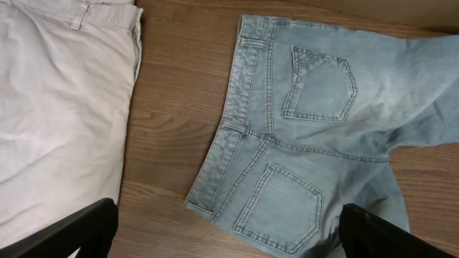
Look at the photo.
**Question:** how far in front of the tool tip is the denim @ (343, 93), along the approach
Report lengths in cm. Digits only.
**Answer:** 33.8

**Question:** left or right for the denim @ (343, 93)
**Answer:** right

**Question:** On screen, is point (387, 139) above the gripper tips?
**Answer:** yes

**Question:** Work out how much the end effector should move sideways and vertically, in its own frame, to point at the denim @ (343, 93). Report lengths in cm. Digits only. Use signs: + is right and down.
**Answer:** 20.5, 5.4

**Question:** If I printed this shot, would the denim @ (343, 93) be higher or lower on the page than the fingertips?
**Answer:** higher

